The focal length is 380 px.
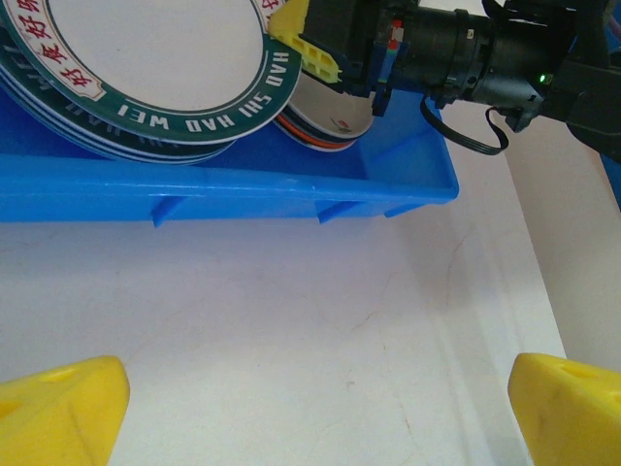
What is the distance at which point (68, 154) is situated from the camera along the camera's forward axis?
241mm

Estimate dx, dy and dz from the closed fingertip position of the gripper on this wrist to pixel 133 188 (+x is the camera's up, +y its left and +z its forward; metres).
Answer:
(0.055, 0.082, 0.079)

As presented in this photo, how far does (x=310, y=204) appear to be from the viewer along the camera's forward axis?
0.978ft

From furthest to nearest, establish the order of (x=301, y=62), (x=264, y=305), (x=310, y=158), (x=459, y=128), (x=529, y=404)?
(x=459, y=128) → (x=310, y=158) → (x=264, y=305) → (x=301, y=62) → (x=529, y=404)

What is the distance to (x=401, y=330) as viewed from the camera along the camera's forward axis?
1.294 ft

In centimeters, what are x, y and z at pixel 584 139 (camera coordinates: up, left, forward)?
(6.0, -17.6, 24.3)

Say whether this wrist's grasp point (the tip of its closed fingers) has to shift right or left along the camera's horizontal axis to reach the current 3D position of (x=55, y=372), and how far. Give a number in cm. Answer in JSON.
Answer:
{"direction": "left", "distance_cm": 5.8}

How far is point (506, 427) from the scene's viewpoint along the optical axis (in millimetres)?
463

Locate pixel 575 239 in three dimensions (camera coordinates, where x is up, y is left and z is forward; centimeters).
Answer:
(-1.2, -47.4, 67.7)

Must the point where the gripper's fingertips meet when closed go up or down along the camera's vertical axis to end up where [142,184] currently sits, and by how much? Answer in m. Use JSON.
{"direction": "up", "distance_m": 0.056}

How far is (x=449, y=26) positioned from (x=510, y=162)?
60.3 centimetres

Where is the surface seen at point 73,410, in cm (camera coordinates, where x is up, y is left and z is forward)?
(-3.6, 4.8, 7.5)

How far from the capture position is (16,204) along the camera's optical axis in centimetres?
18.2

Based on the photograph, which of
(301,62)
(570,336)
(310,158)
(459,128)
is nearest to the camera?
(301,62)

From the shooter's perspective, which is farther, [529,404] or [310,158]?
[310,158]

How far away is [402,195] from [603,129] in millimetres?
130

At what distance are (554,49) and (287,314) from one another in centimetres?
26.4

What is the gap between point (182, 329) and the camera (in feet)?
0.85

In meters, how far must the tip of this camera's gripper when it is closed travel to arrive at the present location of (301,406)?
0.23

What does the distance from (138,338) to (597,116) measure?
31.1 centimetres

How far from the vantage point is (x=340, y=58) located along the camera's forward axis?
0.848ft

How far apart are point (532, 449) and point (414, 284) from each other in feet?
1.15

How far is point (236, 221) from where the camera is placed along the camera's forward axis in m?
0.31

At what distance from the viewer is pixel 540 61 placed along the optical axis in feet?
0.80

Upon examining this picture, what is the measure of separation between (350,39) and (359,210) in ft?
0.50

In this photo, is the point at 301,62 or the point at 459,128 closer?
the point at 301,62

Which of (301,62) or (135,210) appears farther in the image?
(301,62)
